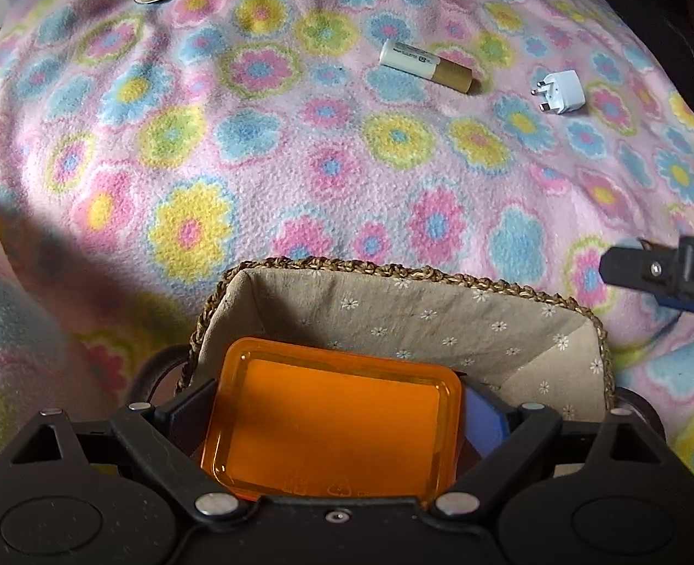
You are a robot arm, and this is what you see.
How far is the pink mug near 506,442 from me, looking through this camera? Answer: No pink mug visible.
Tell me how far into the scene the surface at 616,339 sits, measured from the camera. Answer: Approx. 24.1 cm.
